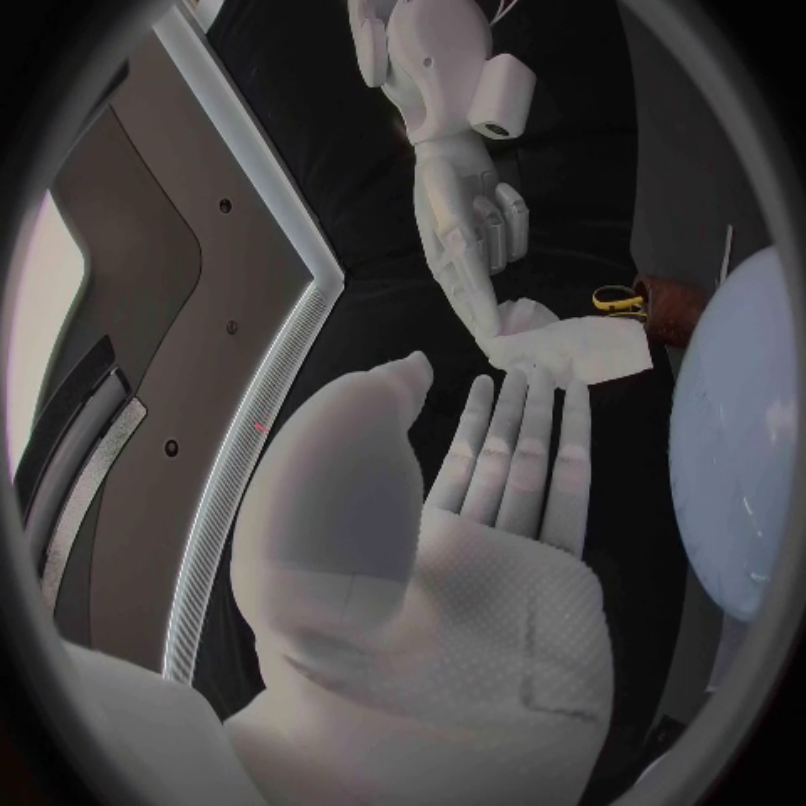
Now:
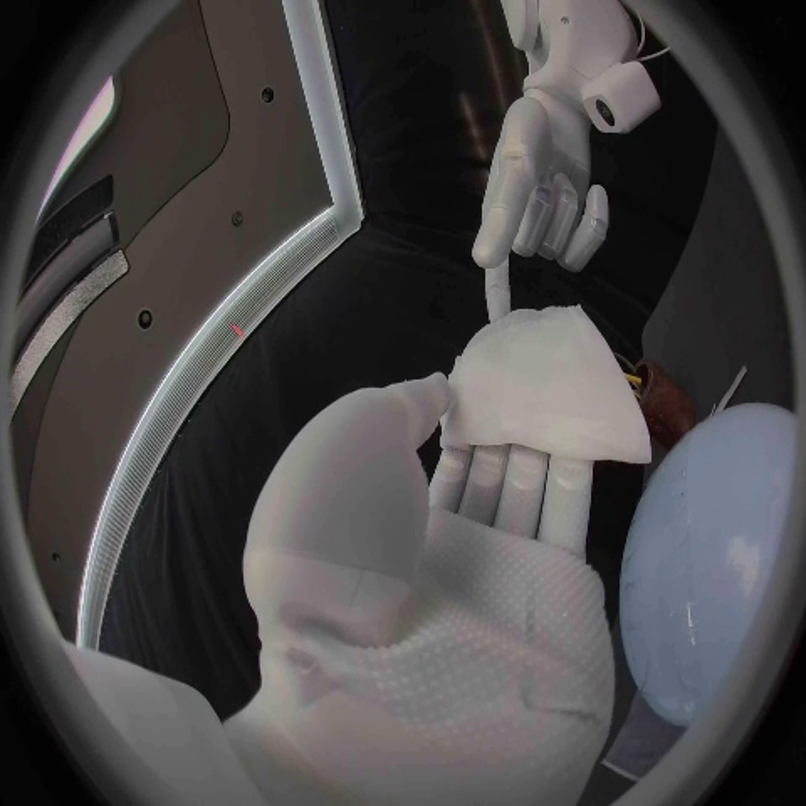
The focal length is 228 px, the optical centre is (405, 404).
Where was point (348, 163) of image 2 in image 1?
[315, 234]
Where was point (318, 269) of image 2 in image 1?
[318, 341]
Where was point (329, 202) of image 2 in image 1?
[310, 276]
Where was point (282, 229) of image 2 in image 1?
[275, 319]
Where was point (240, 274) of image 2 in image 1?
[249, 375]
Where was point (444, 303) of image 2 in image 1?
[440, 319]
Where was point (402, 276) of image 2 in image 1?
[395, 313]
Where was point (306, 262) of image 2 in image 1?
[305, 340]
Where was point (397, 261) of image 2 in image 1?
[386, 301]
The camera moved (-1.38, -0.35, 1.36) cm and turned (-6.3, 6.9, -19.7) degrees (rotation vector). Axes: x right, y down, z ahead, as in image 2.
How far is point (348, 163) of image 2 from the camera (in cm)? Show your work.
In image 1: (315, 234)
Lens distortion: too large to triangulate
Depth ≈ 106.2 cm
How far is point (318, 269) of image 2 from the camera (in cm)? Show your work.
In image 1: (318, 341)
Lens distortion: too large to triangulate
Depth ≈ 119.6 cm
